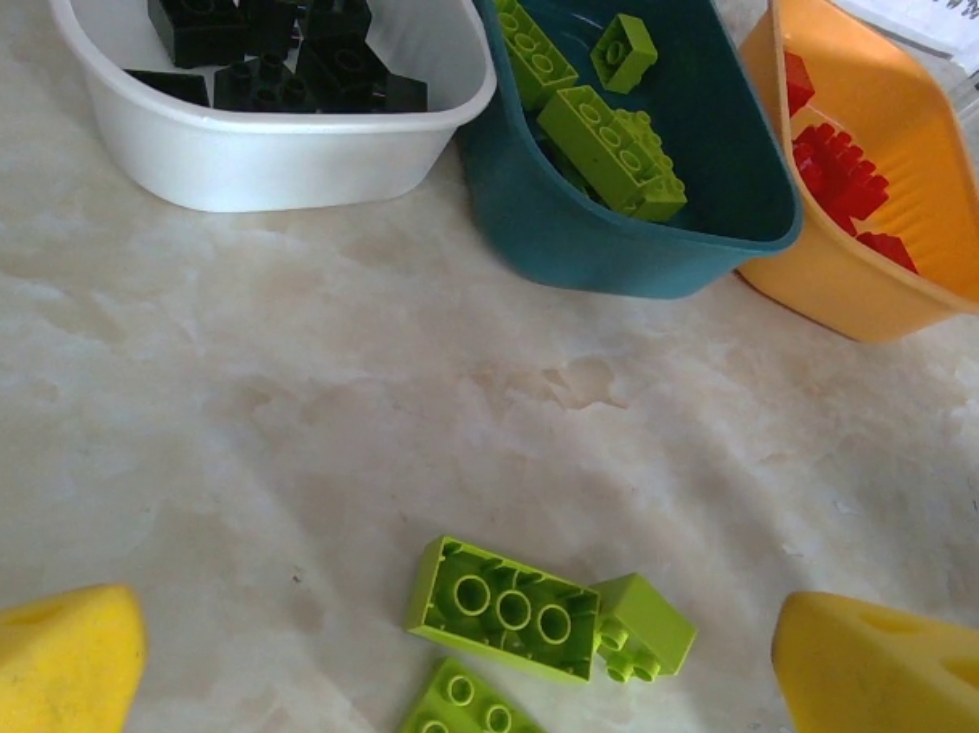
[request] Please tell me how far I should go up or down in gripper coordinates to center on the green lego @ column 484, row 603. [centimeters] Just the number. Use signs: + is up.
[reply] -8.4
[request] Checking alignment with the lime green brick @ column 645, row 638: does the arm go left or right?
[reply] right
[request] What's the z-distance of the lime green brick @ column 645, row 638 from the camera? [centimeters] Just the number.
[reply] 21.7
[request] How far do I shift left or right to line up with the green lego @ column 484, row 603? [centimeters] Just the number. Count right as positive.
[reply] 0.9
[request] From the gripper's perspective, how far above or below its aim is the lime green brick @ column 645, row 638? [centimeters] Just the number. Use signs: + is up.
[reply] -10.0
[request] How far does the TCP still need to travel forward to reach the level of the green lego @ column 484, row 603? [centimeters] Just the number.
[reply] 8.9
